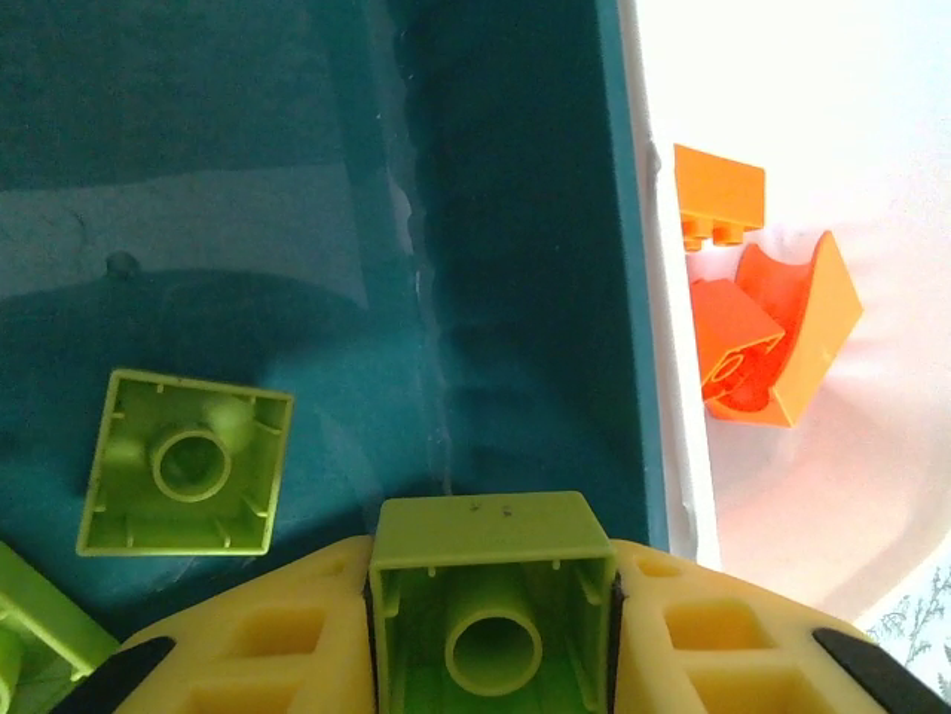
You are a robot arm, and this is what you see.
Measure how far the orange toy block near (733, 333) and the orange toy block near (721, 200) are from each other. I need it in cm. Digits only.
4.3
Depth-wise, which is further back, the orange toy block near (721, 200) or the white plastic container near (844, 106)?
white plastic container
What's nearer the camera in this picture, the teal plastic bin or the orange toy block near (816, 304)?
teal plastic bin
